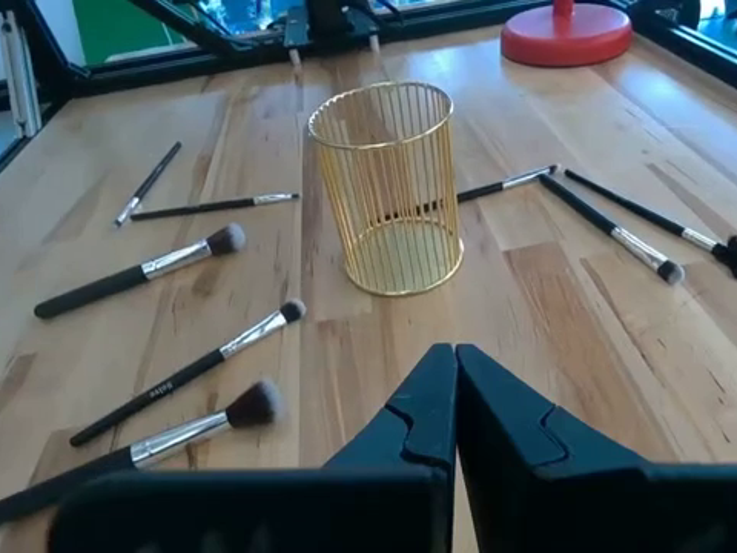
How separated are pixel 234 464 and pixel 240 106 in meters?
0.467

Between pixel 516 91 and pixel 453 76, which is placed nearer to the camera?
pixel 516 91

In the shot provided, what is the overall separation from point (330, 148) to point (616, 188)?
0.225 meters

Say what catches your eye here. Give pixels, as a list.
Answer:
- gold wire cup (386,185)

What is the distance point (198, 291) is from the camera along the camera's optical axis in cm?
34.9

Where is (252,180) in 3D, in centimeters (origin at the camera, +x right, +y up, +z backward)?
(-10.2, 8.5, -45.6)

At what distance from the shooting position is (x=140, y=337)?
32.4 cm

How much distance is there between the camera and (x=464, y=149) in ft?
1.431

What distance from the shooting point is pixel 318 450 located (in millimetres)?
240

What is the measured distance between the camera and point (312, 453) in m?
0.239

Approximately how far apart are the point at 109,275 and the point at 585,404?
1.046 feet

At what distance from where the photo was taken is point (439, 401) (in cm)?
7.6

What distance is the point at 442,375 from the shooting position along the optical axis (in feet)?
0.283

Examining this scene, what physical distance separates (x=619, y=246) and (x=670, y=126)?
7.07 inches

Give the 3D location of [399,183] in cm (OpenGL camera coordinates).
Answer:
(1.7, 4.9, -26.3)

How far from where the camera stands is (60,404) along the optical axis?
292 millimetres

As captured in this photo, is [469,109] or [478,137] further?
[469,109]

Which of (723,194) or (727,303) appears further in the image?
(723,194)
